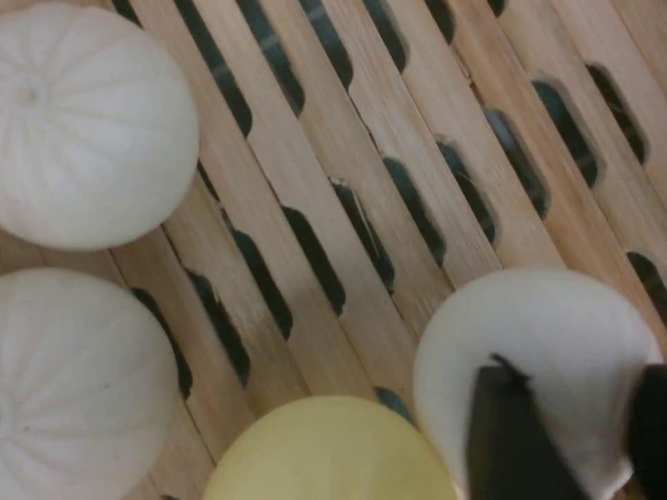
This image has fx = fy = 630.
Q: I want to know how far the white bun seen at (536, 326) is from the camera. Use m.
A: Approximately 0.115m.
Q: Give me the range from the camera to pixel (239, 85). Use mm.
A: Looks like 157mm.
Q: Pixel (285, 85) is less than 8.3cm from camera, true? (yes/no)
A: no
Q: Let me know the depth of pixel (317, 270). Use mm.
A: Roughly 154mm from the viewpoint.
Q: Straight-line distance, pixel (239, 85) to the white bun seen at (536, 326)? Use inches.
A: About 3.6in, straight-line.
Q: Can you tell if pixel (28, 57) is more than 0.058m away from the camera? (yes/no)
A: yes
